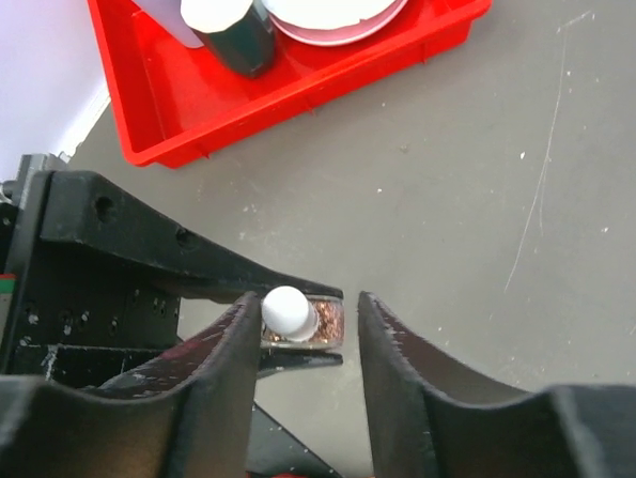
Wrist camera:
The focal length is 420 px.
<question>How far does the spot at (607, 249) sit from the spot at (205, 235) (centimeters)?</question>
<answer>Roughly 45 cm.</answer>
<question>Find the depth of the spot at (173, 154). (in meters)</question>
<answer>Roughly 0.51 m.</answer>
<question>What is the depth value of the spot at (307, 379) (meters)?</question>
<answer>Roughly 0.47 m.</answer>
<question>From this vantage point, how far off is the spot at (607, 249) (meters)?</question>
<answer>Roughly 0.43 m.</answer>
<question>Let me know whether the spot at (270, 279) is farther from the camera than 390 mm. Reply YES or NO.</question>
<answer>NO.</answer>
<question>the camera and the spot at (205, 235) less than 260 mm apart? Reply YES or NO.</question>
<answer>NO.</answer>
